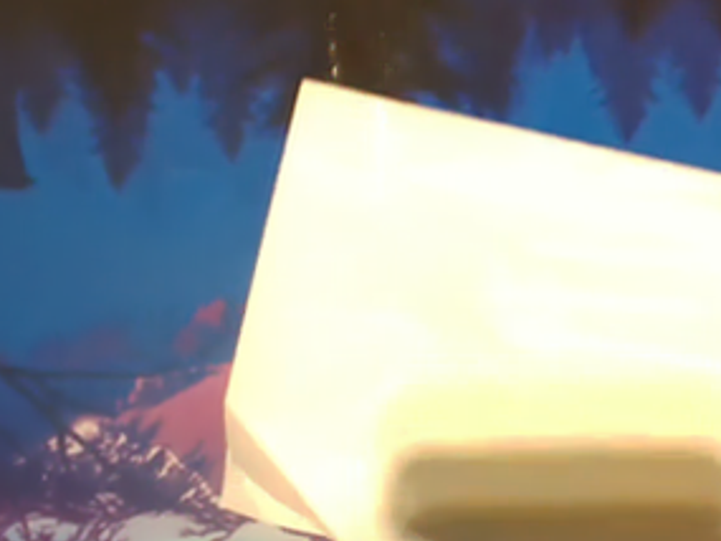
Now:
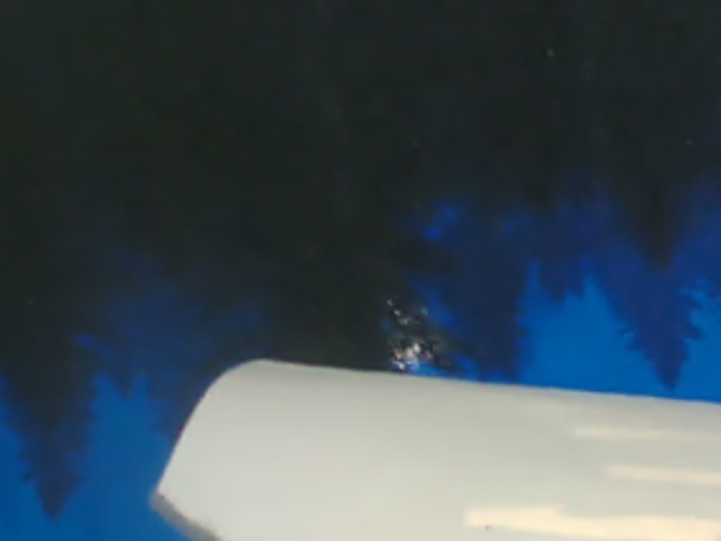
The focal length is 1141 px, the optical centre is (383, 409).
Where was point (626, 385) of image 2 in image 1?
[590, 134]
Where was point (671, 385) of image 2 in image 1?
[627, 138]
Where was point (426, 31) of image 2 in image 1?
out of view
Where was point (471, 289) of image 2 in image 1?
[478, 37]
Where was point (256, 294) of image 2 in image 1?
[299, 17]
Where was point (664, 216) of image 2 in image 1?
out of view
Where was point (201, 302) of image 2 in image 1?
[251, 18]
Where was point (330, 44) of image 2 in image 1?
out of view
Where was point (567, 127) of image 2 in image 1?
out of view
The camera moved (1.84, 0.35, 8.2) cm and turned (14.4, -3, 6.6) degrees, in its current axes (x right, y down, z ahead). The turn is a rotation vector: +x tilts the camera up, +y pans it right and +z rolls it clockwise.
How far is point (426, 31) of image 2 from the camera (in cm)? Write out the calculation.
Match in image 1: out of view, so can't triangulate
Estimated depth ≈ 32.0 cm
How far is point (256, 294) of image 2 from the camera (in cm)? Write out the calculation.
Match in image 1: (299, 17)
Lens distortion: small
Corrected for the turn = (299, 17) rotated by (-14.4, 3, -6.6) degrees = (336, 326)
Disparity in x = 336 - 256 = 80 px
Pixels from centre = 336 - 383 = -47 px
Depth = (focal length * move right - pixels from centre * move ahead) / disparity = (1141 * 1.84 - (-47) * 8.2) / 80 = (2099.44 - (-385.4)) / 80 = 2484.84 / 80 = 31.1 cm
